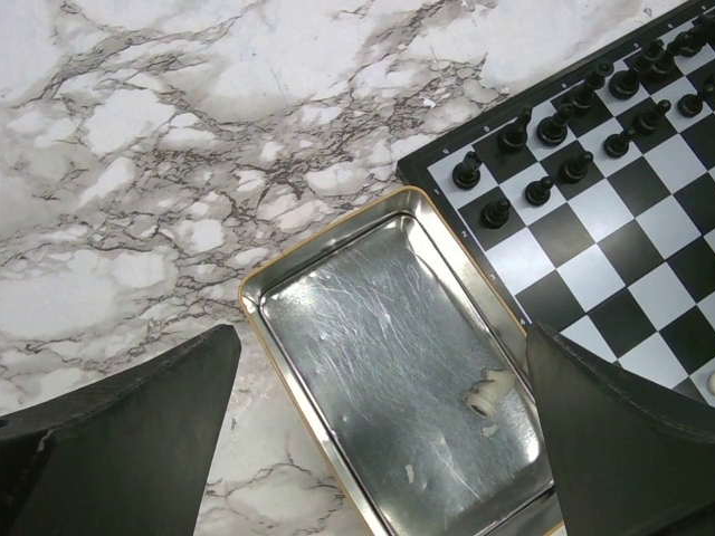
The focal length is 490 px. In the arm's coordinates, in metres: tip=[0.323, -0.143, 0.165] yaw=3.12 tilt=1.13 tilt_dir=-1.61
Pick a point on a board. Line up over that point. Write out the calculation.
Board: pixel (687, 251)
Where the gripper would land: (378, 367)
Gap right in the image ≈ 0.193 m
Gap up in the image ≈ 0.070 m
Image right, in the arm's axes = (cos(yaw), sin(yaw)) = (cos(3.12), sin(3.12)) = (-1.000, 0.022)
Image up, in the arm's axes = (-sin(yaw), cos(yaw)) = (-0.022, -1.000)
Move = gap right × image right + gap up × image up = 0.193 × (-1.000, 0.022) + 0.070 × (-0.022, -1.000) = (-0.195, -0.066) m
Goal = tip + move = (0.323, -0.143) + (-0.195, -0.066) = (0.128, -0.209) m
Length of the move = √((-0.195)² + (-0.066)²) = 0.206 m
Lined up already (within 0.02 m)? 0.206 ≥ 0.02, so no
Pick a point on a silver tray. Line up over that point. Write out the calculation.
Silver tray: pixel (384, 323)
Where the gripper would land: (378, 367)
Gap right in the image ≈ 0.003 m
Gap up in the image ≈ 0.027 m
Image right, in the arm's axes = (cos(yaw), sin(yaw)) = (cos(3.12), sin(3.12)) = (-1.000, 0.022)
Image up, in the arm's axes = (-sin(yaw), cos(yaw)) = (-0.022, -1.000)
Move = gap right × image right + gap up × image up = 0.003 × (-1.000, 0.022) + 0.027 × (-0.022, -1.000) = (-0.004, -0.027) m
Goal = tip + move = (0.323, -0.143) + (-0.004, -0.027) = (0.319, -0.170) m
Length of the move = √((-0.004)² + (-0.027)²) = 0.027 m
Lined up already (within 0.02 m)? 0.027 ≥ 0.02, so no
